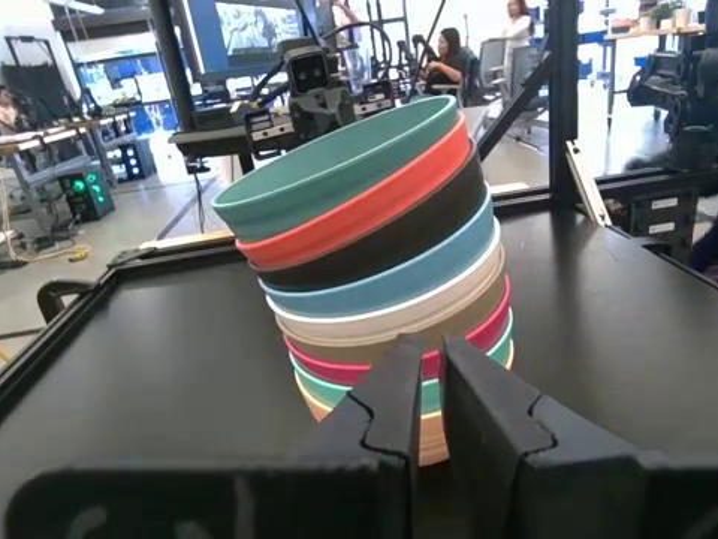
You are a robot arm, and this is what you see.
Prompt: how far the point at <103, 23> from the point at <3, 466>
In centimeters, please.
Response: 547.6 centimeters

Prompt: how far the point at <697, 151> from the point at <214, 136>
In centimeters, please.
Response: 101.3 centimeters

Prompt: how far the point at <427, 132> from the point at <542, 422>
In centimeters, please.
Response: 17.5 centimeters

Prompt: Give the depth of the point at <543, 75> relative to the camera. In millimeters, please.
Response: 694 millimeters

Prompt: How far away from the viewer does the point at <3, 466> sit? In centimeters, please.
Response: 40.5 centimeters

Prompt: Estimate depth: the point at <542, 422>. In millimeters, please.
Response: 64 millimeters

